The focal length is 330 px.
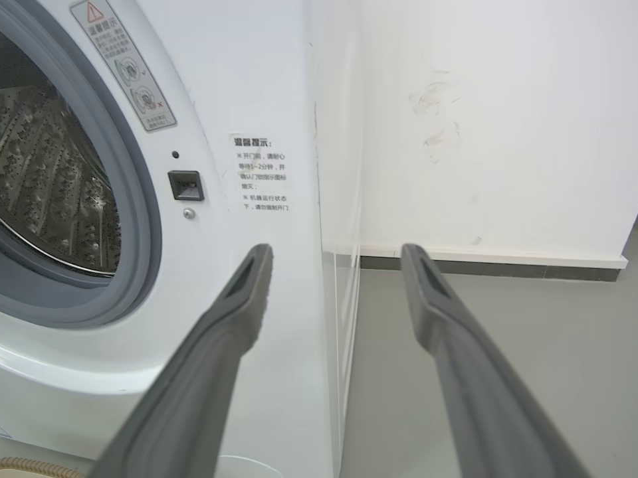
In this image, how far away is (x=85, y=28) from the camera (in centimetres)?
20.1

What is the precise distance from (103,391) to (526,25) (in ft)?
3.015

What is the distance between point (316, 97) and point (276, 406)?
11.70 inches

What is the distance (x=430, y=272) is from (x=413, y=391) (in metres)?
0.612

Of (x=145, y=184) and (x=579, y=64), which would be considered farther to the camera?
(x=579, y=64)

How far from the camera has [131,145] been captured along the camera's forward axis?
0.782 feet

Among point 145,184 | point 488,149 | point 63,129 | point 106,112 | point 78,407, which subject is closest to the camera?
point 106,112

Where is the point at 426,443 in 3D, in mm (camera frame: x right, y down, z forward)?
(178, 339, 534)

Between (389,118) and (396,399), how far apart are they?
1.965ft

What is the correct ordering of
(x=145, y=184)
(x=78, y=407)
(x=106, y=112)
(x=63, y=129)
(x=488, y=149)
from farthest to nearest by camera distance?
(x=488, y=149)
(x=63, y=129)
(x=78, y=407)
(x=145, y=184)
(x=106, y=112)

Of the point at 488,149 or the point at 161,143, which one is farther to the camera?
the point at 488,149

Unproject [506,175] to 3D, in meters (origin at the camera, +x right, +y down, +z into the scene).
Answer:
(0.443, -0.151, 0.757)

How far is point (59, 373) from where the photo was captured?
40.5 centimetres

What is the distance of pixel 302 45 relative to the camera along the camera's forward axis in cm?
16.8

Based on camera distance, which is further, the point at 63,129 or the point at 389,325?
the point at 389,325

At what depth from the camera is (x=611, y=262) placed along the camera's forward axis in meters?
0.793

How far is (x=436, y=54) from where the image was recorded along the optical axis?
0.671m

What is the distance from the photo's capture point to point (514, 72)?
0.656m

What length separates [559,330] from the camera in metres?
0.714

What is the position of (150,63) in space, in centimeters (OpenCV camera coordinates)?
(-10.4, -10.9, 20.4)

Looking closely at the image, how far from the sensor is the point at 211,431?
2.63 inches

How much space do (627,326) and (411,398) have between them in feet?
1.812

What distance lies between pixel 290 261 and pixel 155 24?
160 millimetres
